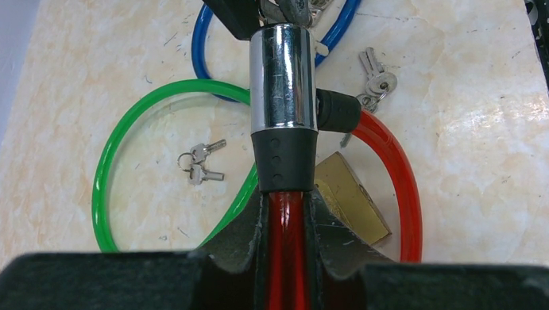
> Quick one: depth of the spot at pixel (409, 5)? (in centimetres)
25.5 cm
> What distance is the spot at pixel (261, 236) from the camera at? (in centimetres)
9.3 cm
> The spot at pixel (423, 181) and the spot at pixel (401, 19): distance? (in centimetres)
12.6 cm
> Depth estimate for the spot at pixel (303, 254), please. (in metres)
0.110 m
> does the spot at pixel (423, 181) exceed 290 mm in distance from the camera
no
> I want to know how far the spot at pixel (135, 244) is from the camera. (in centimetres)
34.3 cm
